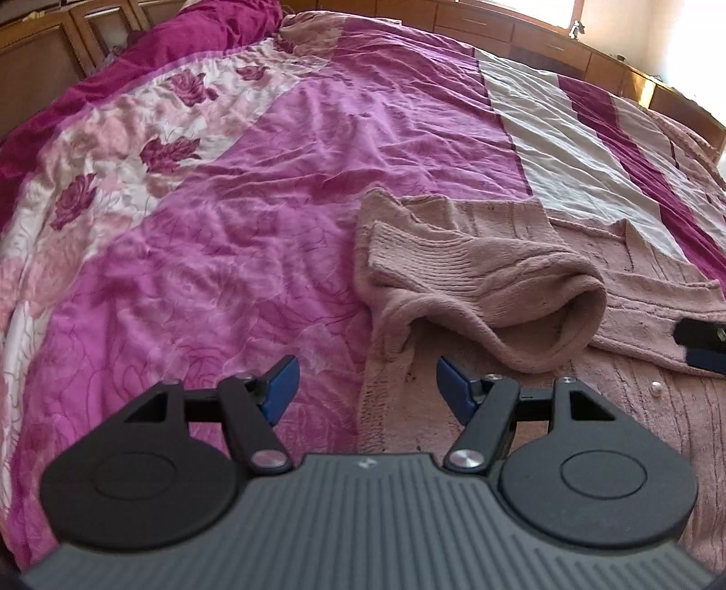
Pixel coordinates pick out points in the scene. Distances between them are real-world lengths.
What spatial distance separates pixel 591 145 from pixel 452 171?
0.423 metres

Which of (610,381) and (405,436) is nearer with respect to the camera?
(405,436)

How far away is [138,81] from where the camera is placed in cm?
41.7

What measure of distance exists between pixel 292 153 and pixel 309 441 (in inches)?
13.62

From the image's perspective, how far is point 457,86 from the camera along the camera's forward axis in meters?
0.664

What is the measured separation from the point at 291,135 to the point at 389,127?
0.497 ft

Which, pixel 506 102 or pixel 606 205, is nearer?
pixel 606 205

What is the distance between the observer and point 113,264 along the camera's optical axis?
0.224 metres

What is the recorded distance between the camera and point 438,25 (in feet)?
5.644

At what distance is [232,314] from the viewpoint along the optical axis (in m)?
0.225

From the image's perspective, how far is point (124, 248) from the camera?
23.8 centimetres

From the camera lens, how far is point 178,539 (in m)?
0.035

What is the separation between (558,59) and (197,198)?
8.360 ft

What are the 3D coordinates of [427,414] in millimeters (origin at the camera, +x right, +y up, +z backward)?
(34, -76, -177)

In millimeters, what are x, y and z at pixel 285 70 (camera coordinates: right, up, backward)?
(-207, 525, -715)

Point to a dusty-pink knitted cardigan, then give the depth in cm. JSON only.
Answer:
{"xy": [636, 408], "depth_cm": 18.1}

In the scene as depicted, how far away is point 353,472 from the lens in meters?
0.056

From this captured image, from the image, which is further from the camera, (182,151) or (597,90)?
(597,90)
